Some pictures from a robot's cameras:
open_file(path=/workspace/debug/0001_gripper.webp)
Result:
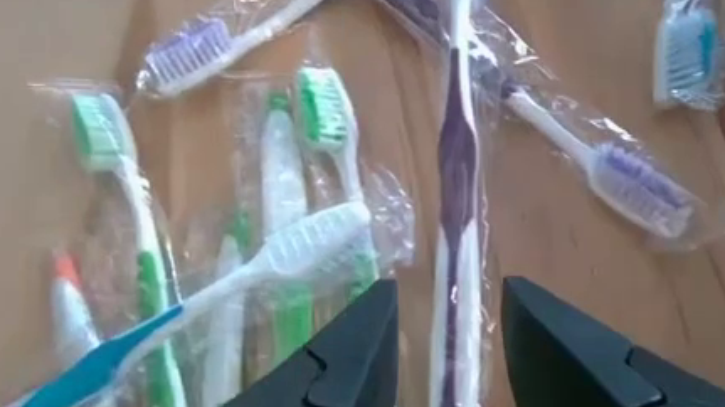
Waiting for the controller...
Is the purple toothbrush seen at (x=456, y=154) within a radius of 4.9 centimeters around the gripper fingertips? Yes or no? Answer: no
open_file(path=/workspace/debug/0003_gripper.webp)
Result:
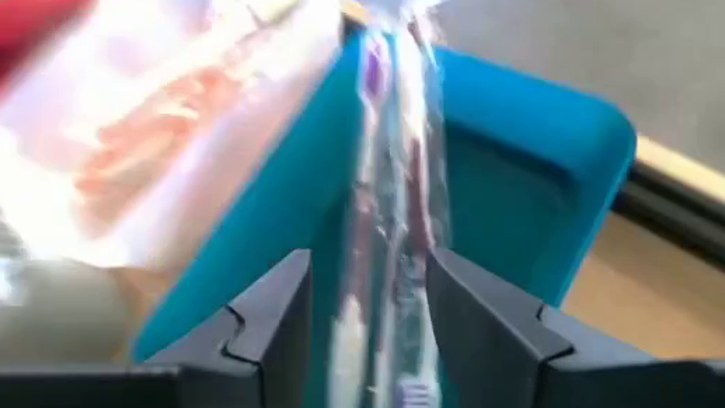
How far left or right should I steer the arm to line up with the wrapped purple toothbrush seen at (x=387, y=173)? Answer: 1.3 centimeters right
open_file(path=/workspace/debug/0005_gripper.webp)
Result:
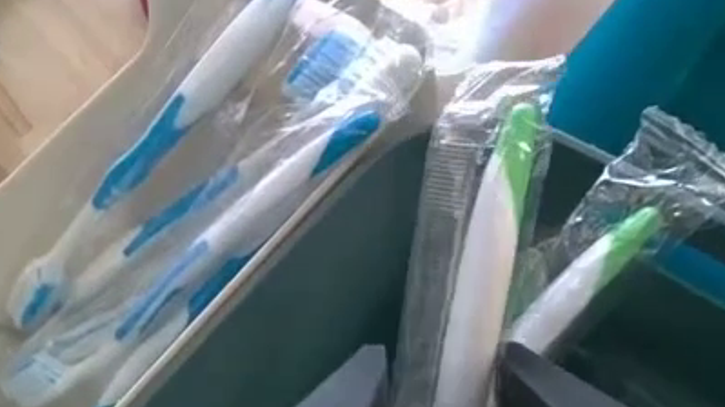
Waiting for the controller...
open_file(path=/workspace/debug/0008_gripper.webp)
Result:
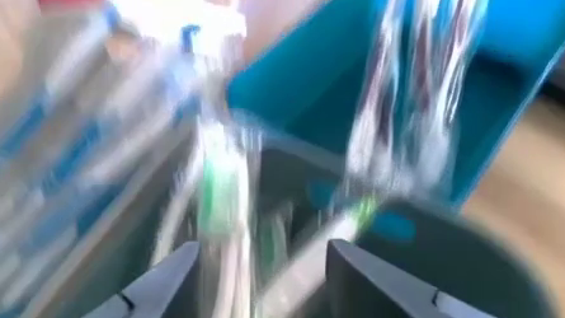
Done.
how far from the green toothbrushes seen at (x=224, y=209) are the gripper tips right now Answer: approx. 4.9 centimeters
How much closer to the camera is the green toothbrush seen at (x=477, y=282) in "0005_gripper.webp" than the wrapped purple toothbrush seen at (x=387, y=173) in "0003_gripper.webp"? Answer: 7.9 centimeters
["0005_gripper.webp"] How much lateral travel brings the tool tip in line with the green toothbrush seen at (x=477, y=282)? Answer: 0.6 centimeters right
